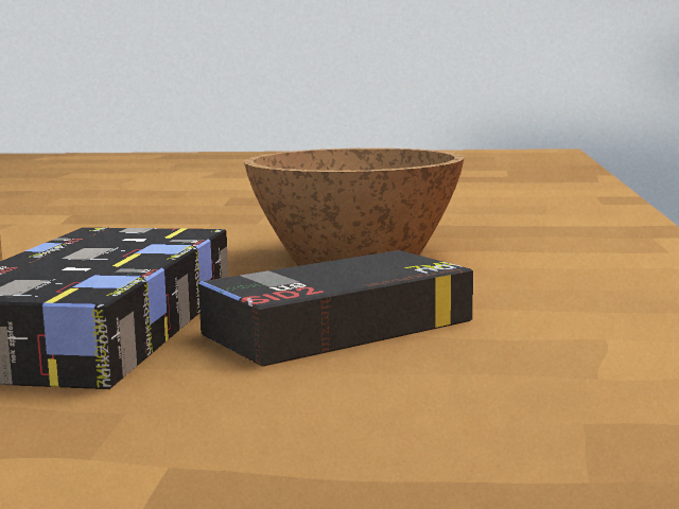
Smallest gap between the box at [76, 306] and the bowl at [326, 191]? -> 31 mm.
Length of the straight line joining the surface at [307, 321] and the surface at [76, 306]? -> 73 mm.
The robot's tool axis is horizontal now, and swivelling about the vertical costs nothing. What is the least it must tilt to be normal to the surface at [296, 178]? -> 12 deg.
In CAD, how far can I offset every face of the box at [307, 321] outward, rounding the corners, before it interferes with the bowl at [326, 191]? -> 32 mm.
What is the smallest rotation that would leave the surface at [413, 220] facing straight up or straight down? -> 64 deg.
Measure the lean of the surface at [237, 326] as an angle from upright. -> 0 deg.
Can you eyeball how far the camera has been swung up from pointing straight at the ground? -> 78 deg.
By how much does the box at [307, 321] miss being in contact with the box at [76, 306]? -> 9 mm.
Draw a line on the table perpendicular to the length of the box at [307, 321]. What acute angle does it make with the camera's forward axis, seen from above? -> 33 deg.
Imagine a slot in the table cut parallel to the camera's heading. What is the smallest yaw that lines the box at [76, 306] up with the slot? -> 10 deg.
